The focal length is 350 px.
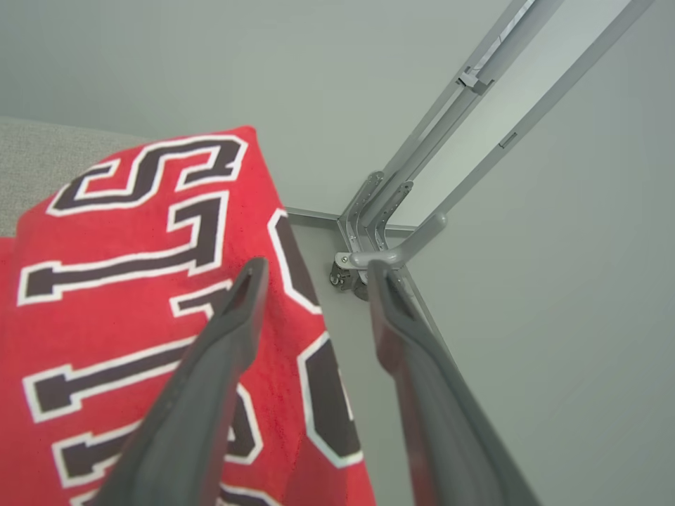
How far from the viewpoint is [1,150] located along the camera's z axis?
22.8 centimetres

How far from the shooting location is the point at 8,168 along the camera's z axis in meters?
0.222

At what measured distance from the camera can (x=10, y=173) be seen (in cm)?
22.0

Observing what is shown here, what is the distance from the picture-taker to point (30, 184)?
22.2cm

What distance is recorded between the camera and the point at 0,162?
22.1cm
